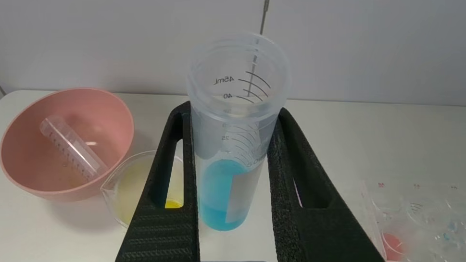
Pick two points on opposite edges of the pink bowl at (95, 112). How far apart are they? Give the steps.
Physical size ≈ 14.8 cm
Opposite edges: (29, 191), (104, 91)
Size in the image = √((104 - 29)² + (191 - 91)²) = 125 px
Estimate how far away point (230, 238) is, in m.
0.365
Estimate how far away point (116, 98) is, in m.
0.392
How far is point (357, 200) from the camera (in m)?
0.386
